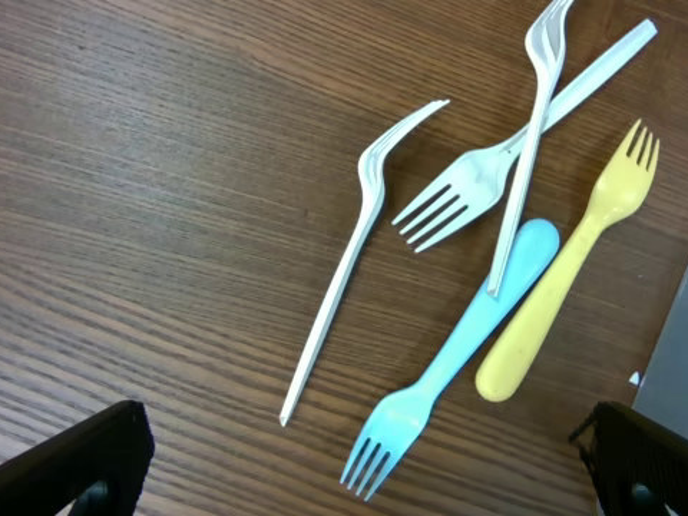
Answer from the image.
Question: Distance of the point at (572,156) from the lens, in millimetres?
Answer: Close to 227 mm.

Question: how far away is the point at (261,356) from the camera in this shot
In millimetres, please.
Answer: It's 223 mm away.

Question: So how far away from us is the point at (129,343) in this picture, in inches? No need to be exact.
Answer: Approximately 9 in.

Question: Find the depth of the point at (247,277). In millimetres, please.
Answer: Maybe 221 mm.

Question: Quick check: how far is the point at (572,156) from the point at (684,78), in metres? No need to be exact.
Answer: About 0.07 m.

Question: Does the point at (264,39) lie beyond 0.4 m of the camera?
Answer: Nope

